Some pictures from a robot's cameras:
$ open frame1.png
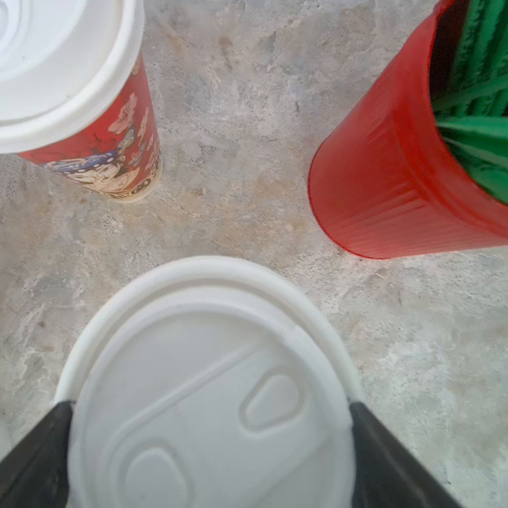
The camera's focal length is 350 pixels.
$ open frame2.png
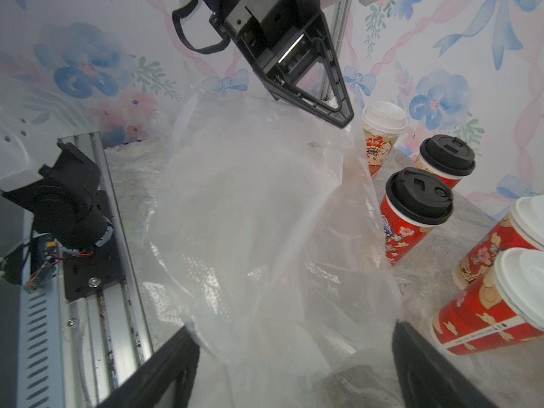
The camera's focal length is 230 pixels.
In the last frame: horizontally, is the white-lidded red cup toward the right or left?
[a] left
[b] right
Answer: [b]
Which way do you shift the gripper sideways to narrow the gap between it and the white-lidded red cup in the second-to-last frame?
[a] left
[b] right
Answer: [a]
